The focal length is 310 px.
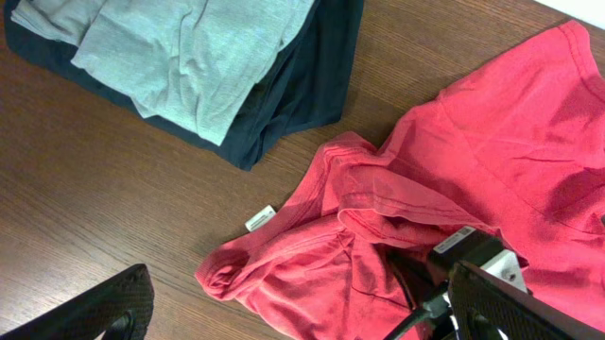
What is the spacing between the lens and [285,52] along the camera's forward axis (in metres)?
0.265

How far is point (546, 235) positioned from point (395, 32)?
24.9 cm

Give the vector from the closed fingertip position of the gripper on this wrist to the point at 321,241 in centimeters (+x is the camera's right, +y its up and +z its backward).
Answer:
(1.8, -3.5, -20.5)

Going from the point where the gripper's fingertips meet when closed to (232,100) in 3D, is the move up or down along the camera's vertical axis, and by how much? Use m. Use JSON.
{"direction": "up", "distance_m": 0.089}

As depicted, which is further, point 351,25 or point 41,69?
point 41,69

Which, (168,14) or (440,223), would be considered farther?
(440,223)

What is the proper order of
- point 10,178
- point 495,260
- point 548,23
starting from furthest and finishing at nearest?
point 10,178, point 548,23, point 495,260

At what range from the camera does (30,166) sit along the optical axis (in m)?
0.320

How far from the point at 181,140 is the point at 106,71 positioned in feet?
0.304

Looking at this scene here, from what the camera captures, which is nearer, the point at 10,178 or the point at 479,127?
the point at 479,127

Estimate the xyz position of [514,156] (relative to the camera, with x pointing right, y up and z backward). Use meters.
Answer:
(0.208, 0.014, -0.301)

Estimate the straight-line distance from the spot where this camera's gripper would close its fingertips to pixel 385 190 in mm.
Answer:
185

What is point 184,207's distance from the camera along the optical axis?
0.318m

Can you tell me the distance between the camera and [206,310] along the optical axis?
0.323m

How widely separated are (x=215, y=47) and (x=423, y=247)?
24.5cm

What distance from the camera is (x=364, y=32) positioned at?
30.3cm

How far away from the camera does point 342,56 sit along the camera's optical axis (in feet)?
0.928

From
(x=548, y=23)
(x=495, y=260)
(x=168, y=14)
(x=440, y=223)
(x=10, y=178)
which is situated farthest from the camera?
(x=10, y=178)

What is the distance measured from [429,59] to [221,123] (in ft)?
0.693

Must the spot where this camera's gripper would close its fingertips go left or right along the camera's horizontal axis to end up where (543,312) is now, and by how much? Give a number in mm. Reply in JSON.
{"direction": "right", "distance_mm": 50}

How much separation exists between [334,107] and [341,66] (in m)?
0.038

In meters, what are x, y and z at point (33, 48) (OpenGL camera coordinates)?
(-0.244, 0.110, -0.274)

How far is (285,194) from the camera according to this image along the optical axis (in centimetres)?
31.4

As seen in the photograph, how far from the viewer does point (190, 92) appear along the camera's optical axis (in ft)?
0.792

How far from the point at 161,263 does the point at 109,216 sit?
7.4cm

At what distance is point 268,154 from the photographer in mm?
312

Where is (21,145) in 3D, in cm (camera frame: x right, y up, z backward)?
(-29.7, 2.6, -31.9)
